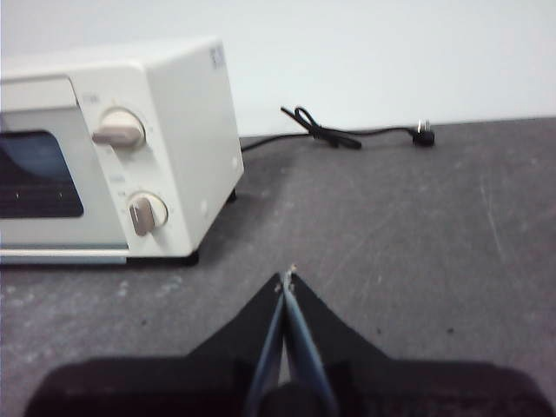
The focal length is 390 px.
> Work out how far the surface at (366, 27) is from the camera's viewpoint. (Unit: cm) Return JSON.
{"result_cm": 67.6}
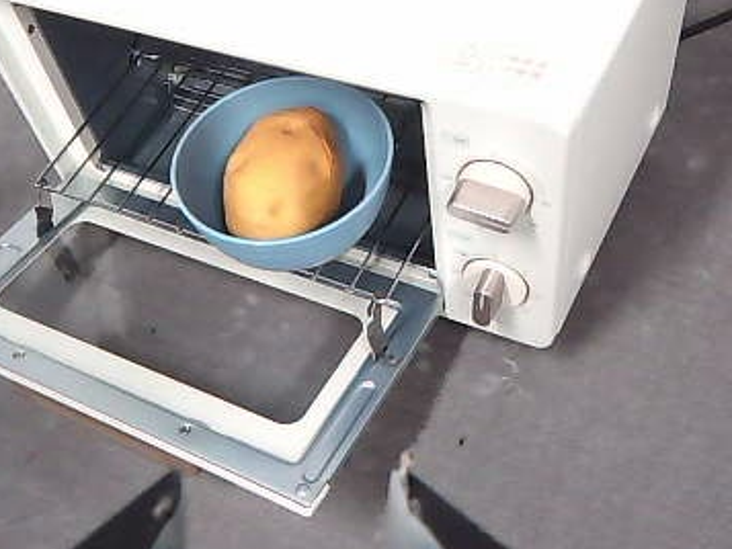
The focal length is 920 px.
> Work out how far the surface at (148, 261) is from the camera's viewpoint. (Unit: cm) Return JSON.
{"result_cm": 64.0}
